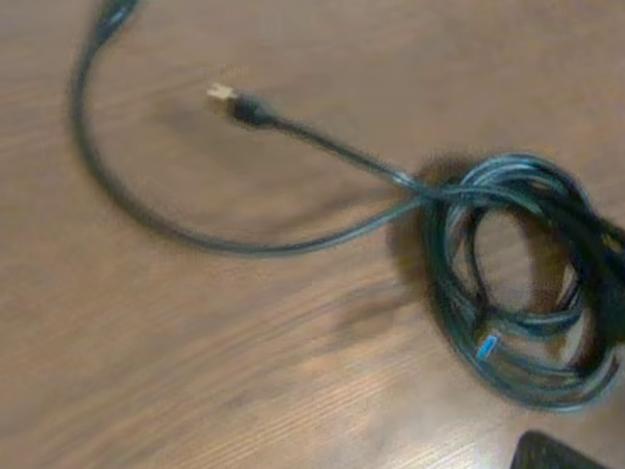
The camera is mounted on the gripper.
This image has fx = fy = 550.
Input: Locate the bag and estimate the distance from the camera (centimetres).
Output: not found
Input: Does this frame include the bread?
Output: no
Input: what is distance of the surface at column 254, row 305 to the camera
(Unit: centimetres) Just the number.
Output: 29.4
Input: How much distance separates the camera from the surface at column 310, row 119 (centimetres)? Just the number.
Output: 35.1
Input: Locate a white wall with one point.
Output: no white wall in this image
